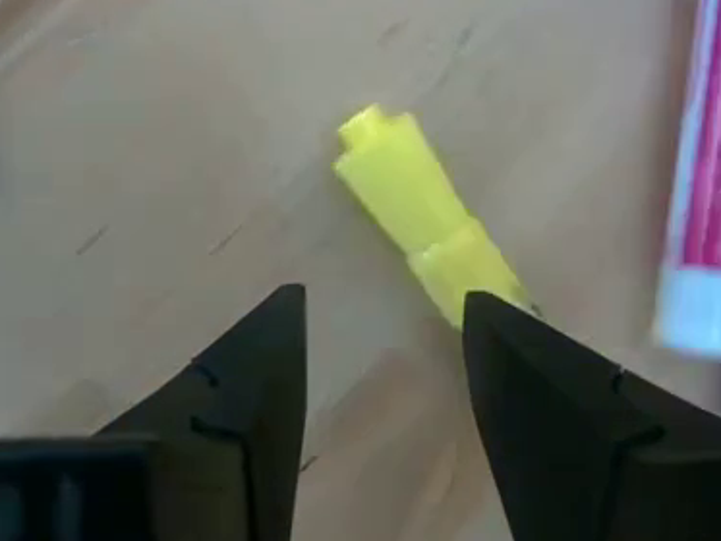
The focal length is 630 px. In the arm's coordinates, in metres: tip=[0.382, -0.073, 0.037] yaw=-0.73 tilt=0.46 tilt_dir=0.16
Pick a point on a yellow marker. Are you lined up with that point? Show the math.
Yellow marker: at (424, 221)
Spot straight below the gripper: (356, 299)
Offset right in the picture ≈ 0.009 m
Offset up in the picture ≈ 0.016 m
Picture right, in the arm's axes = (cos(yaw), sin(yaw)) = (cos(-0.73), sin(-0.73)) = (0.745, -0.667)
Picture up, in the arm's axes = (-sin(yaw), cos(yaw)) = (0.667, 0.745)
Move = offset right · picture right + offset up · picture up = 0.009 · (0.745, -0.667) + 0.016 · (0.667, 0.745) = (0.017, 0.006) m
Goal = tip + move = (0.382, -0.073) + (0.017, 0.006) = (0.399, -0.067) m
Distance to move = √(0.017² + 0.006²) = 0.018 m
Lined up (within 0.02 m)? 0.018 < 0.02, so yes
